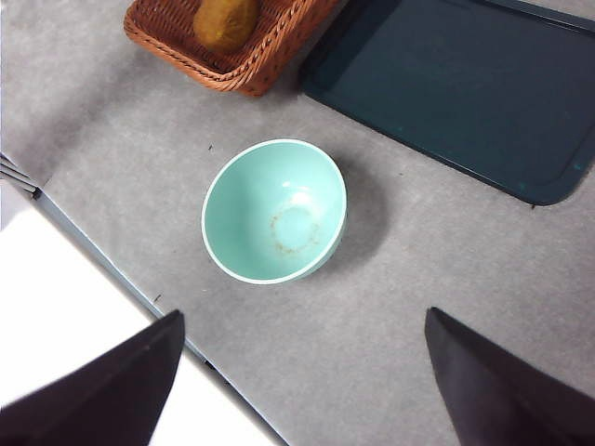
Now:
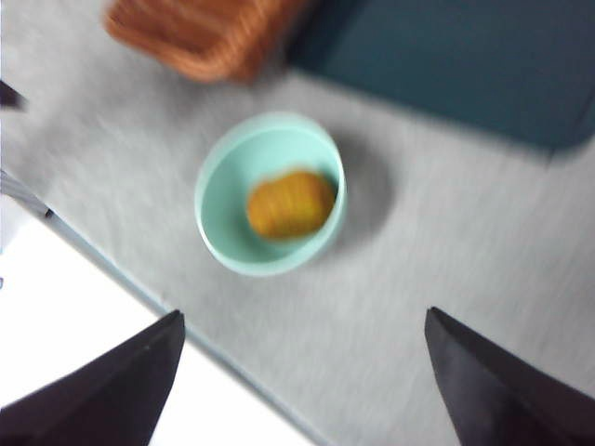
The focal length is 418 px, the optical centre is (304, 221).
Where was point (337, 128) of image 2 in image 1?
[341, 151]
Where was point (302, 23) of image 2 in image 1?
[316, 45]
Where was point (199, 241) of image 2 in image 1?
[196, 245]
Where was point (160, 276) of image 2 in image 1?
[154, 276]
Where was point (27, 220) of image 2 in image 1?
[23, 207]
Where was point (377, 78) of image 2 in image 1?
[383, 107]
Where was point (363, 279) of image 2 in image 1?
[353, 299]
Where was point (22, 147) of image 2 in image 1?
[26, 133]
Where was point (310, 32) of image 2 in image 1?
[323, 54]
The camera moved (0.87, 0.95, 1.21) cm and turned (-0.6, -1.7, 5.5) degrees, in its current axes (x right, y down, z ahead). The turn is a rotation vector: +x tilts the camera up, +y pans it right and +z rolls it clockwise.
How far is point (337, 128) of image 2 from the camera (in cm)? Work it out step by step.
In image 1: (341, 151)
Lens distortion: small
Corrected for the turn = (341, 151) rotated by (0.6, 1.7, -5.5) degrees = (346, 142)
Shift in y = 142 - 128 = 14 px
Pixels from centre = 142 - 221 = -79 px
Depth = (focal length × move down - pixels from centre × move ahead) / shift = (418 × 0.95 - (-79) × 1.21) / 14 = (397.1 - (-95.59)) / 14 = 492.69 / 14 = 35.2 cm
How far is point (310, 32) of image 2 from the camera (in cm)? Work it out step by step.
In image 1: (323, 54)
Lens distortion: small
Corrected for the turn = (323, 54) rotated by (0.6, 1.7, -5.5) degrees = (319, 47)
Shift in y = 47 - 32 = 15 px
Pixels from centre = 47 - 221 = -174 px
Depth = (focal length × move down - pixels from centre × move ahead) / shift = (418 × 0.95 - (-174) × 1.21) / 15 = (397.1 - (-210.54)) / 15 = 607.64 / 15 = 40.5 cm
